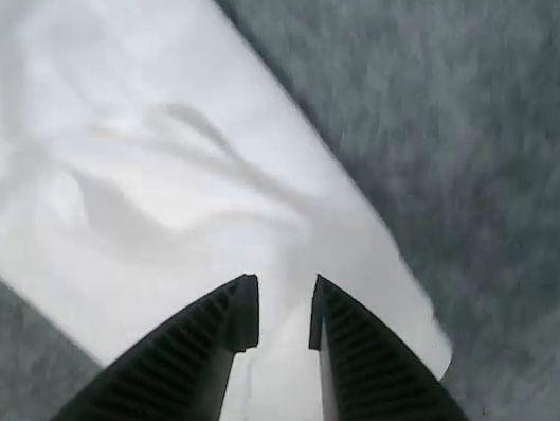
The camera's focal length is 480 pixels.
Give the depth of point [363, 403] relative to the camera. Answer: 3.4 in
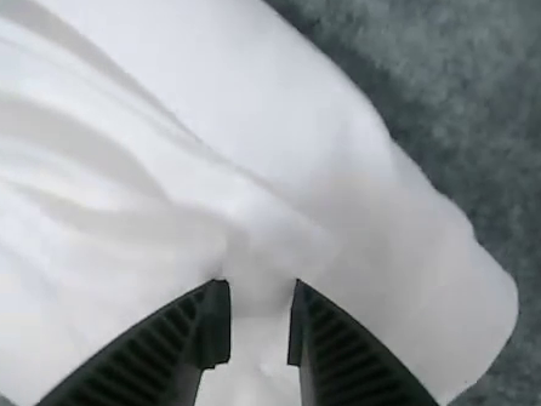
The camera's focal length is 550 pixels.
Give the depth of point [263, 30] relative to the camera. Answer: 4.4 in
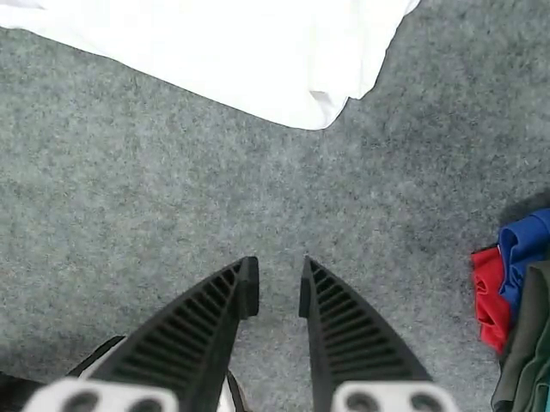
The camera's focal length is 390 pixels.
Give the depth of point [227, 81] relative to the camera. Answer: 8.2 in
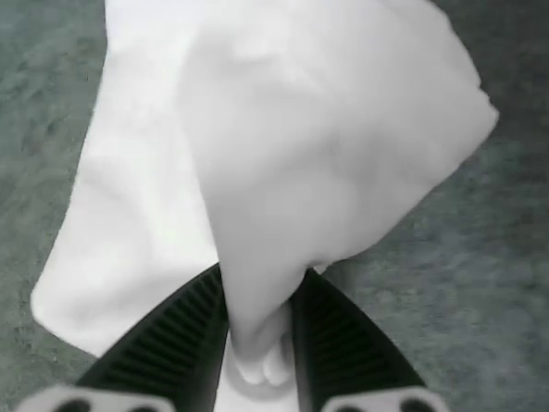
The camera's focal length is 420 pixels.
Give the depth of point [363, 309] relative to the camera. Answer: 7.4 in
